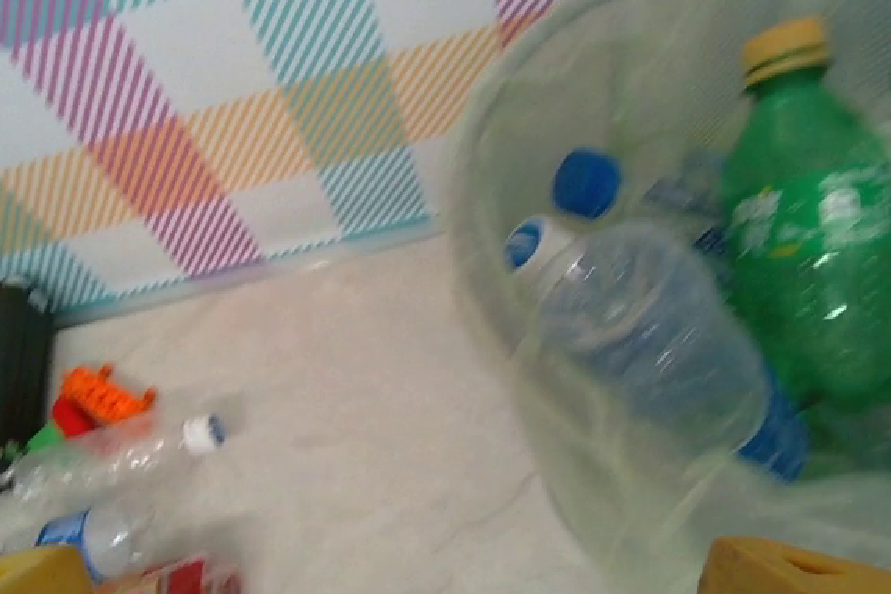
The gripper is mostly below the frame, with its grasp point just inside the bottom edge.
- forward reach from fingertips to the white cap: 33.2 cm
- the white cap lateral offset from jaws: left 14.8 cm
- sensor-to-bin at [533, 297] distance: 21.5 cm
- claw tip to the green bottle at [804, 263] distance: 22.9 cm
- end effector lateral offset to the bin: right 5.1 cm
